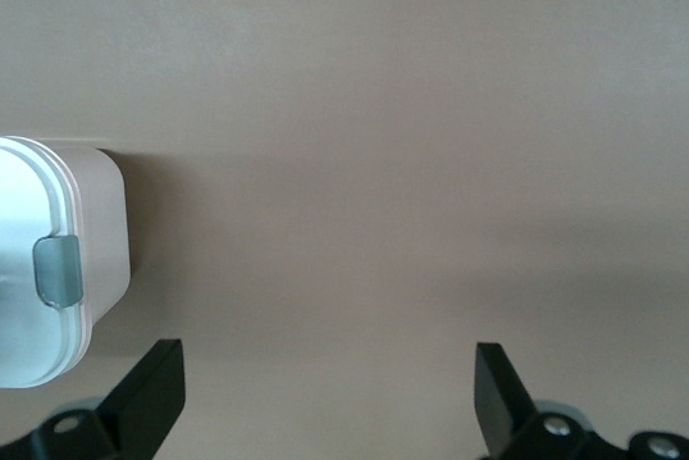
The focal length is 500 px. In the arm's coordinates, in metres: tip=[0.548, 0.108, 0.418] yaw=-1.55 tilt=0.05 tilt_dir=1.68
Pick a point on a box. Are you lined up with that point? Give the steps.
Box: pixel (21, 274)
Spot straight below the gripper: (371, 183)
Error right in the picture ≈ -0.302 m
Error up in the picture ≈ -0.056 m
Picture right, in the arm's axes = (cos(yaw), sin(yaw)) = (cos(-1.55), sin(-1.55)) = (0.021, -1.000)
Picture up, in the arm's axes = (-sin(yaw), cos(yaw)) = (1.000, 0.021)
Move = error right * picture right + error up * picture up = -0.302 * (0.021, -1.000) + (-0.056) * (1.000, 0.021) = (-0.062, 0.301) m
New position = tip + move = (0.548, 0.108) + (-0.062, 0.301) = (0.486, 0.409) m
Length of the move = sqrt((-0.062)^2 + 0.301^2) = 0.307 m
Lined up (within 0.02 m)? 0.307 >= 0.02, so no
